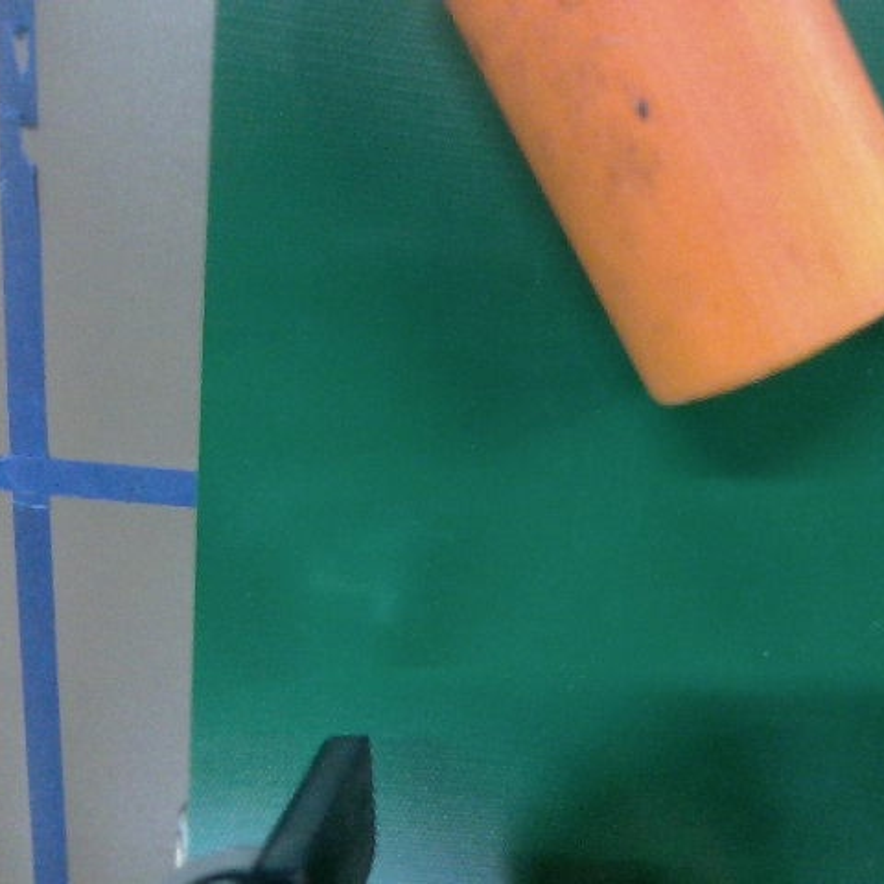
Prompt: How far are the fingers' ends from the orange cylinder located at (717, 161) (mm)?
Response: 106

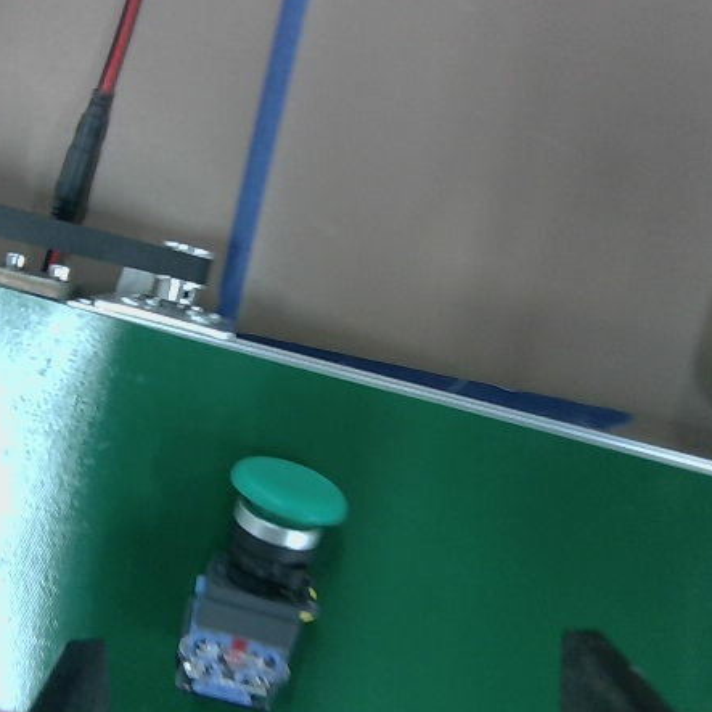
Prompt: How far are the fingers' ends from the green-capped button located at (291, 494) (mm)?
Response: 87

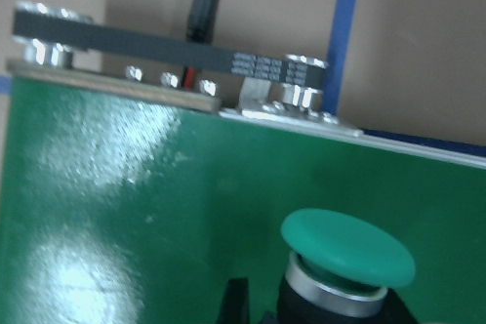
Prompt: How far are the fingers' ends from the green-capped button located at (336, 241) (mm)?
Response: 39

